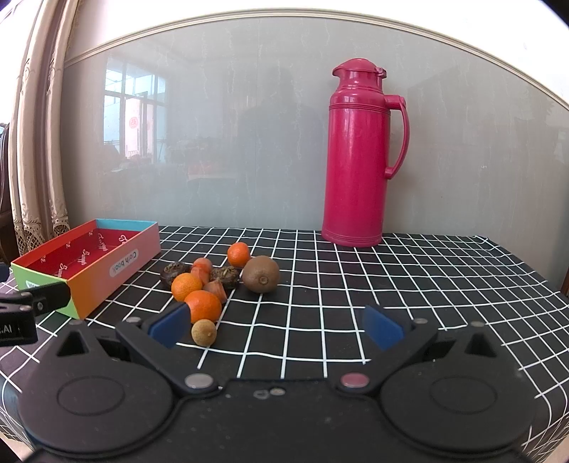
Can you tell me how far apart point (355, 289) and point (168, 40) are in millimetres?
746

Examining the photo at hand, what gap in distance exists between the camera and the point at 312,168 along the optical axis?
60.7cm

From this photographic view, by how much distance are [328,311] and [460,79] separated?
2.293 ft

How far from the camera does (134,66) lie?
0.536 m

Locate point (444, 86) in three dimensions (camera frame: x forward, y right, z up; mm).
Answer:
(501, 434, 405)

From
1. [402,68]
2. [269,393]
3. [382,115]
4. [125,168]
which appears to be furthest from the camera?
[125,168]

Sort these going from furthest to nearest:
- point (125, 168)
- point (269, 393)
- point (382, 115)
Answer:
point (125, 168)
point (382, 115)
point (269, 393)

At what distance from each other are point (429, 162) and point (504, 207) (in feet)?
1.046

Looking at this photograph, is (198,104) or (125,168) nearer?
(198,104)

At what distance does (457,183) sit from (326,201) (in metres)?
0.383

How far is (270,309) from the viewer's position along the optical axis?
324 millimetres

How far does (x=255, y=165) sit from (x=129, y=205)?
383 mm

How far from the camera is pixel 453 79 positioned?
0.489m

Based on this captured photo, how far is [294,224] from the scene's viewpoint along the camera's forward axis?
65.4cm

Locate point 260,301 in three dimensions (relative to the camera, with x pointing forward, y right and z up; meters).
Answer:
(0.342, -0.024, -0.078)

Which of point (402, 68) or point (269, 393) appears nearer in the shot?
point (269, 393)

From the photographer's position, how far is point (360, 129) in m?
0.462

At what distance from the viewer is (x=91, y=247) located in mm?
459

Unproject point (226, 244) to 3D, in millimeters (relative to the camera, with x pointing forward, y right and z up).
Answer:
(527, -104, -6)

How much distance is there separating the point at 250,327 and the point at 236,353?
0.045 m

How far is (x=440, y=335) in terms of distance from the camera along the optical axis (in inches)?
2.97

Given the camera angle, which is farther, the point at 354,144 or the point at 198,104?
the point at 198,104

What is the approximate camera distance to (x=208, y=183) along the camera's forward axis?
0.637m
